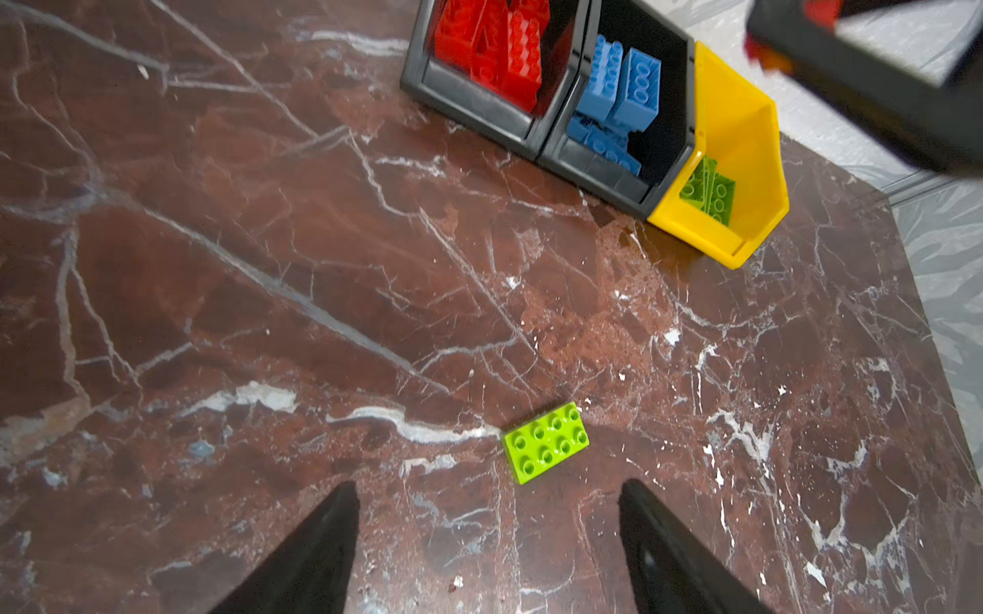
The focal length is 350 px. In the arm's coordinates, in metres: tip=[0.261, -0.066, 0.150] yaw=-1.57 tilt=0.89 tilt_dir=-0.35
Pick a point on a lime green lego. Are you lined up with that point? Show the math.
Lime green lego: pixel (544, 442)
Going straight down, the gripper lands at: (403, 466)
Gap right in the image ≈ 0.096 m
Gap up in the image ≈ 0.013 m
Image right, in the arm's axes = (cos(yaw), sin(yaw)) = (cos(-1.57), sin(-1.57)) = (0.001, -1.000)
Image up, in the arm's axes = (-sin(yaw), cos(yaw)) = (1.000, 0.001)
Move = gap right × image right + gap up × image up = 0.096 × (0.001, -1.000) + 0.013 × (1.000, 0.001) = (0.013, -0.096) m
New position = tip + move = (0.261, -0.066) + (0.013, -0.096) = (0.274, -0.162) m
Length of the move = √(0.013² + (-0.096)²) = 0.097 m
Lined up (within 0.02 m)? 0.097 ≥ 0.02, so no
